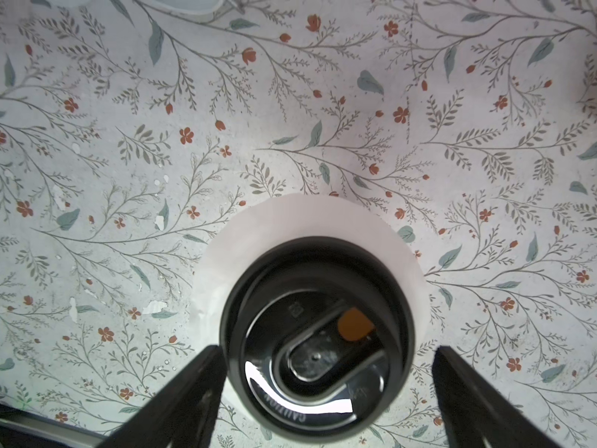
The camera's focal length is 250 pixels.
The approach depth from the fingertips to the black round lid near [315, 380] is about 0.005m.
